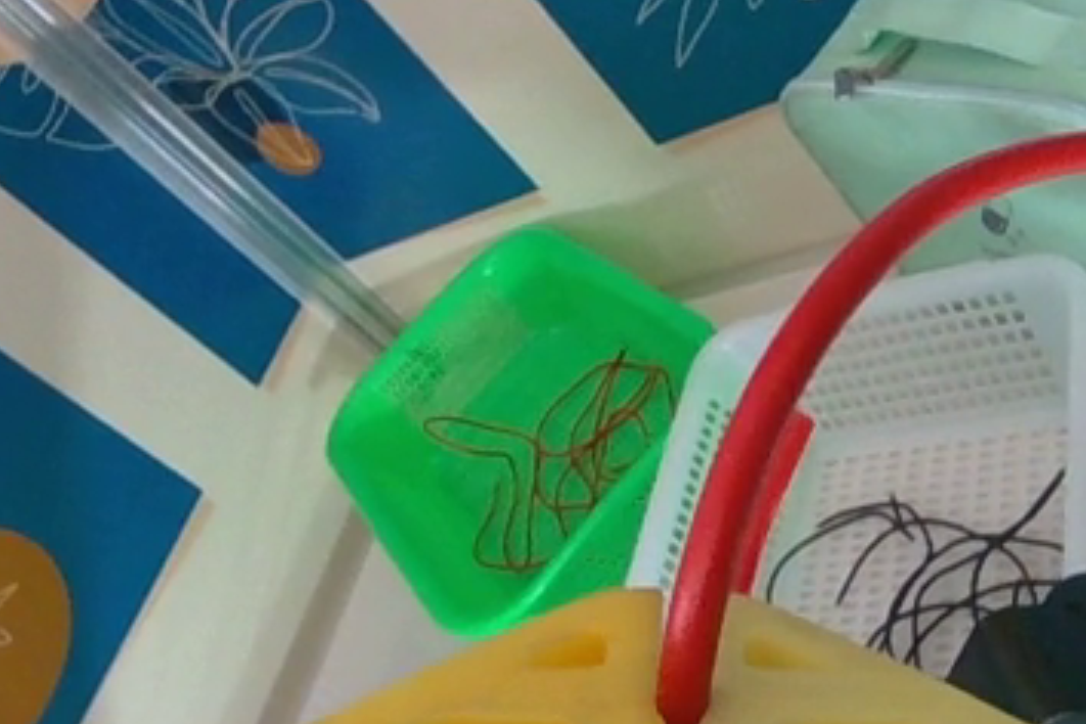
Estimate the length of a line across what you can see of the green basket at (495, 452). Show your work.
Real span ≈ 27.9 cm
Opposite edges: (421, 598), (613, 266)
Apparent span = √((613 - 421)² + (598 - 266)²) = 384 px
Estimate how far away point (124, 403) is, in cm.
97.3
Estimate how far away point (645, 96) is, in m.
0.923
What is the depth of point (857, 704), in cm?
7.3
